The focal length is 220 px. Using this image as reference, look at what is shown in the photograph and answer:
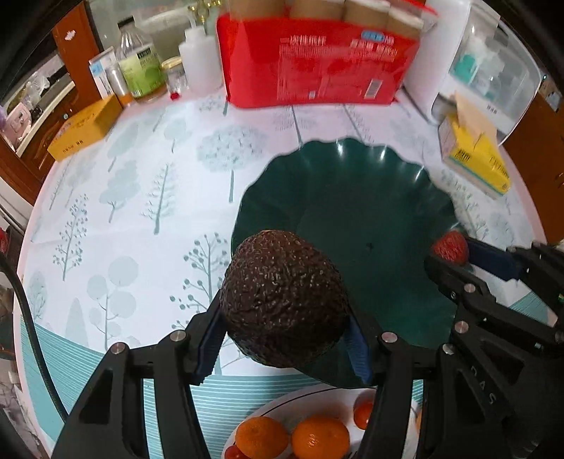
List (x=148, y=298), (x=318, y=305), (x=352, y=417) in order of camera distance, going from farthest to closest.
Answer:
(x=148, y=298) → (x=352, y=417) → (x=318, y=305)

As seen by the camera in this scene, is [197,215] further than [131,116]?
No

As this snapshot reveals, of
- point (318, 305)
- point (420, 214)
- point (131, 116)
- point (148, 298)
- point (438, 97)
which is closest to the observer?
point (318, 305)

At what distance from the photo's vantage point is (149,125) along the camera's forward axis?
27.2 cm

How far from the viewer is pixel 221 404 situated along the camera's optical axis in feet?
0.459

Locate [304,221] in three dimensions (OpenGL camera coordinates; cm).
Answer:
(2.1, 1.6, -19.9)

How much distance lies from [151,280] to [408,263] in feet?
0.813

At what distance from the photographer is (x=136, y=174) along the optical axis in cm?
23.0

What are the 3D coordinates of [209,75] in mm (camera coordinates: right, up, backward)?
(-121, 276, -274)

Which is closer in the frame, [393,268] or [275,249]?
[275,249]

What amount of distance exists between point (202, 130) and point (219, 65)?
0.147m

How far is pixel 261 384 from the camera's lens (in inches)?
5.87

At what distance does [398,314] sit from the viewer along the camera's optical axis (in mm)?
166

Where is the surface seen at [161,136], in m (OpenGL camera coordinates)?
(-0.174, 0.150, -0.258)

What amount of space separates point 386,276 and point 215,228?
167 mm

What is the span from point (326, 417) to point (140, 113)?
50.3 centimetres

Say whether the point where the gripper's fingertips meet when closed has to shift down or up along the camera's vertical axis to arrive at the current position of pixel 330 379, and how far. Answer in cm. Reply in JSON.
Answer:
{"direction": "down", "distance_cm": 6.6}

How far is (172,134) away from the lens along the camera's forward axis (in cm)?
25.9

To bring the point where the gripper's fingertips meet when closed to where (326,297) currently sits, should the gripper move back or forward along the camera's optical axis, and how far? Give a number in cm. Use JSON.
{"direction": "back", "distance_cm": 4.6}

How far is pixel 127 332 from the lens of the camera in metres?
0.158

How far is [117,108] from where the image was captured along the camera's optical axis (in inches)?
11.34

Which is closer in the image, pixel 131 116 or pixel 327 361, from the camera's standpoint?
pixel 327 361

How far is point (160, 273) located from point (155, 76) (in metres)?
0.362

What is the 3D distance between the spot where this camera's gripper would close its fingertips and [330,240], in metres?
0.084

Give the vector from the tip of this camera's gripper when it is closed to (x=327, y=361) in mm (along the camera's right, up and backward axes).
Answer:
(35, -55, -10)

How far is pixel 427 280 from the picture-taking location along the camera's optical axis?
0.176m

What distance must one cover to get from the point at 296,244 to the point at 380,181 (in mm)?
172
